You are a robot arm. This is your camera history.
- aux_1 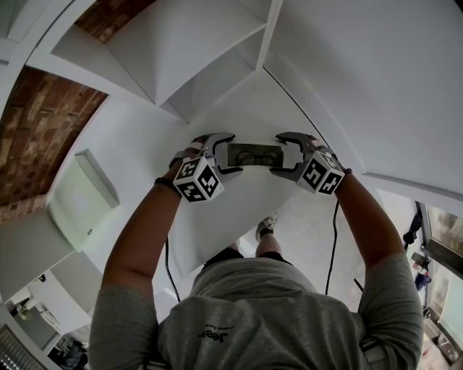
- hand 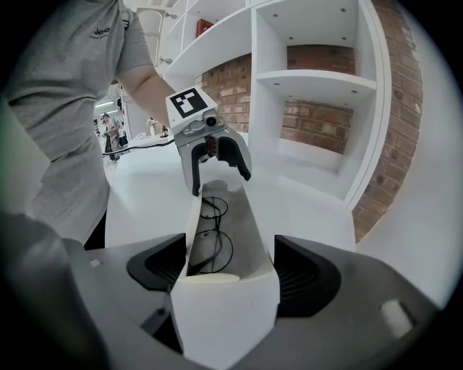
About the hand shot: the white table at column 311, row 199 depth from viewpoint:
20 centimeters
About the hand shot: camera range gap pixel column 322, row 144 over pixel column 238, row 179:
10 centimeters
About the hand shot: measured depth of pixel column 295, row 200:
20 centimeters
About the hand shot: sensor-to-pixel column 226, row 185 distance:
25 centimeters
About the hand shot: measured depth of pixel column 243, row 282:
9 centimeters
